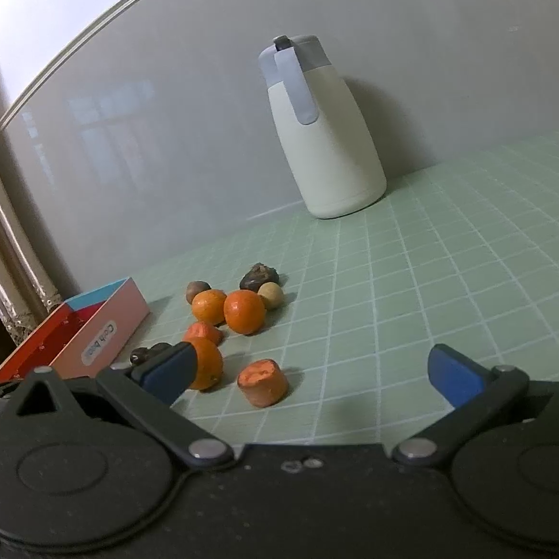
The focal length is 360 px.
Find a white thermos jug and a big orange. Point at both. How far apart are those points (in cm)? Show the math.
White thermos jug: pixel (326, 140), depth ≈ 45.1 cm
Big orange: pixel (244, 307), depth ≈ 29.8 cm
Offset in the image plane ≈ 21.3 cm
Depth offset = 45.1 − 29.8 = 15.3 cm
Distance = √(offset in the image plane² + depth offset²) = √(21.3² + 15.3²) = 26.2 cm
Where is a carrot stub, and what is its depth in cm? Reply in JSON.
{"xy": [262, 383], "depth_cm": 21.2}
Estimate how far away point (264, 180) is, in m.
0.628
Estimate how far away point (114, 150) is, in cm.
63.7
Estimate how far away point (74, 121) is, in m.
0.618
